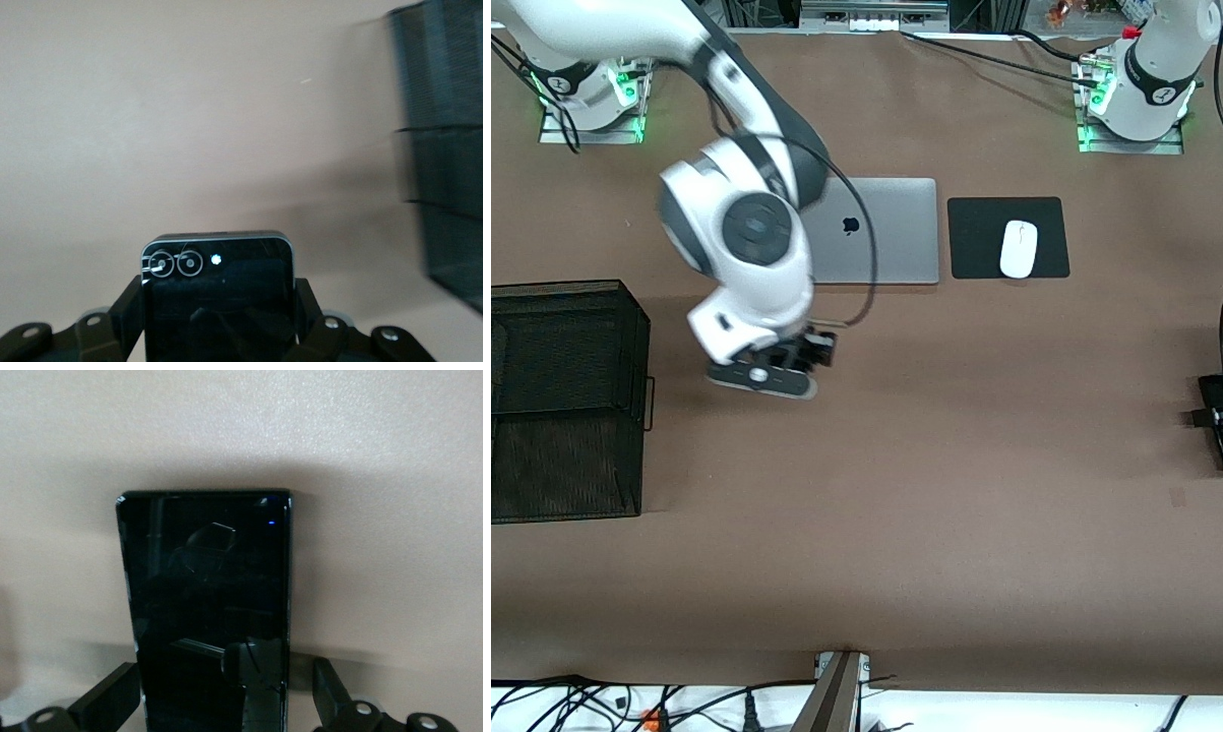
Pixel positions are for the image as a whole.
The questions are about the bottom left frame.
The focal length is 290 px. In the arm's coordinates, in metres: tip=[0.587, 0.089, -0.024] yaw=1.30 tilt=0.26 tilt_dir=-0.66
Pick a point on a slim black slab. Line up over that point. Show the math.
Slim black slab: at (203, 602)
Spot straight below the gripper: (225, 664)
Gap right in the image ≈ -0.003 m
Gap up in the image ≈ 0.053 m
Image right, in the arm's axes = (cos(yaw), sin(yaw)) = (cos(1.30), sin(1.30)) = (0.267, 0.964)
Image up, in the arm's axes = (-sin(yaw), cos(yaw)) = (-0.964, 0.267)
Move = gap right · image right + gap up · image up = -0.003 · (0.267, 0.964) + 0.053 · (-0.964, 0.267) = (-0.052, 0.011) m
New position = tip + move = (0.587, 0.089) + (-0.052, 0.011) = (0.535, 0.100) m
Distance to move = √((-0.052)² + 0.011²) = 0.053 m
Lined up to begin with (within 0.02 m)? 0.053 ≥ 0.02, so no
